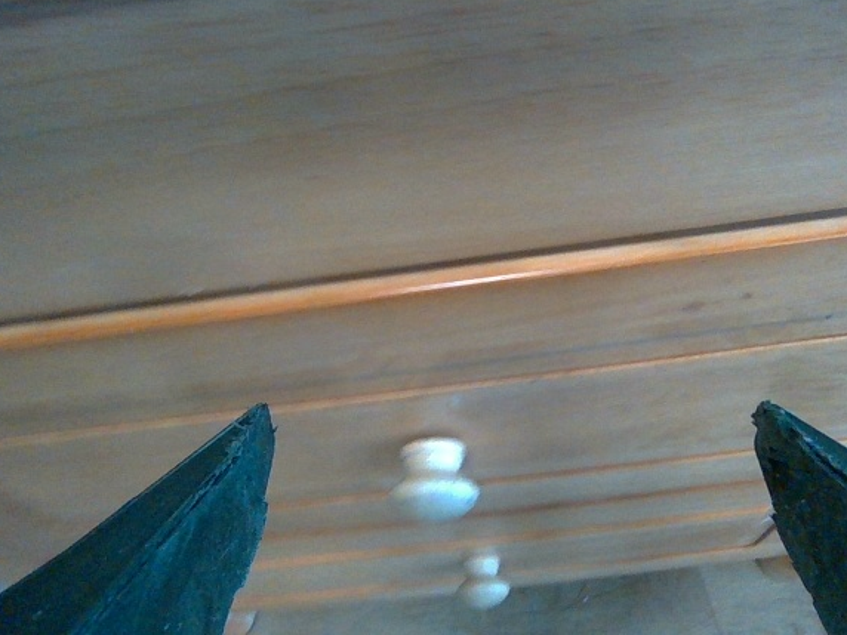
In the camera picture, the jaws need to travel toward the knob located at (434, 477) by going down.
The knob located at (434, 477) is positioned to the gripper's left.
